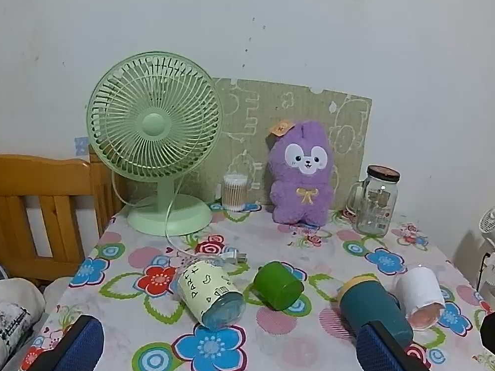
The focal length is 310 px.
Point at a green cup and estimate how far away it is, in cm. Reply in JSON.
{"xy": [276, 284], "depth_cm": 38.2}
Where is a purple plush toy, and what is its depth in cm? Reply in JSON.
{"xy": [305, 176], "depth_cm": 59.2}
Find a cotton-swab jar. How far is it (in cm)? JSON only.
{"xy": [234, 191], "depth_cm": 66.0}
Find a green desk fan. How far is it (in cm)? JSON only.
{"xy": [152, 142], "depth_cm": 44.0}
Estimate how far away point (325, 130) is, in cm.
64.3
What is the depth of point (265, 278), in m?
0.396
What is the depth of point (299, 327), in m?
0.369
